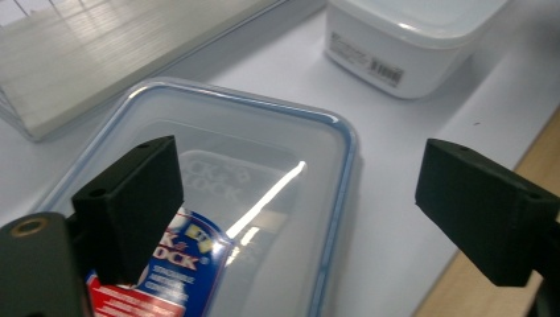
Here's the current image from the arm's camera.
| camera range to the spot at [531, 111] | 0.228 m. |
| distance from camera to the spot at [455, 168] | 0.084 m. |
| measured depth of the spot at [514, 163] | 0.203 m. |
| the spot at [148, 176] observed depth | 0.081 m. |
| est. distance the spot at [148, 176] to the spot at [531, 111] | 0.284 m. |
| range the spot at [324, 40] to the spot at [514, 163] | 0.174 m. |
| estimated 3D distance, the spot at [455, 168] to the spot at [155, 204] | 0.089 m. |
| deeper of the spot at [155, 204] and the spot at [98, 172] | The spot at [98, 172]. |
